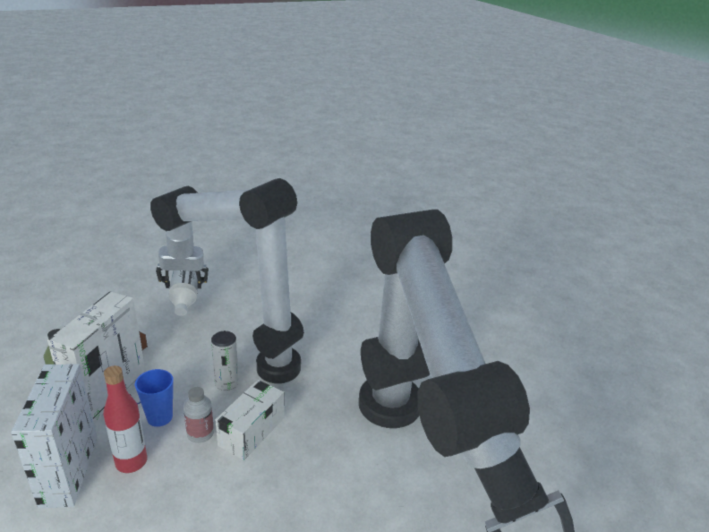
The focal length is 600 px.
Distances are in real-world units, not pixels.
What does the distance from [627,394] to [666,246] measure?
834 millimetres

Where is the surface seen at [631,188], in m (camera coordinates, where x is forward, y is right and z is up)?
(2.435, 1.119, 0.313)

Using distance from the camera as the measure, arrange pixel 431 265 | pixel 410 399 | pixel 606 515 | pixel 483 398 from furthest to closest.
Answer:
pixel 410 399, pixel 606 515, pixel 431 265, pixel 483 398

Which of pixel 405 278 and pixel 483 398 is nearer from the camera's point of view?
pixel 483 398

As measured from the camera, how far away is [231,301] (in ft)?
5.34

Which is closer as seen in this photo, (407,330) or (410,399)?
(407,330)

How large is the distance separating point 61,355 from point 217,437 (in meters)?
0.34

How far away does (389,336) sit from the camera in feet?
3.90

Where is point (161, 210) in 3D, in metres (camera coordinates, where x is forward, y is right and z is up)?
(1.314, -0.420, 0.120)

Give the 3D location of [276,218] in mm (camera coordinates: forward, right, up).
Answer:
(1176, -153, 93)

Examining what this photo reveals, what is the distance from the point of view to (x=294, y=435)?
49.21 inches

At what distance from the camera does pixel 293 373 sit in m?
1.37

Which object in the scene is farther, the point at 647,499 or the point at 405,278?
the point at 647,499

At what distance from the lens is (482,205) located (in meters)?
2.22

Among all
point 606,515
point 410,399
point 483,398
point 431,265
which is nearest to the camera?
point 483,398

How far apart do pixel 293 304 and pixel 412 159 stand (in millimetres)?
1147

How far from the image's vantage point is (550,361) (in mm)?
1499

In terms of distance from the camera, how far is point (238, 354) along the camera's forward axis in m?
1.45

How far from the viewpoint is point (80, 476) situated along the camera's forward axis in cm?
111.2

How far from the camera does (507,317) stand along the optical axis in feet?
5.39

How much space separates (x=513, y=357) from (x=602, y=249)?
2.334 feet

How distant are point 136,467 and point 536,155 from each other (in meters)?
2.15

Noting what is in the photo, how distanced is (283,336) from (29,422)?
0.51m
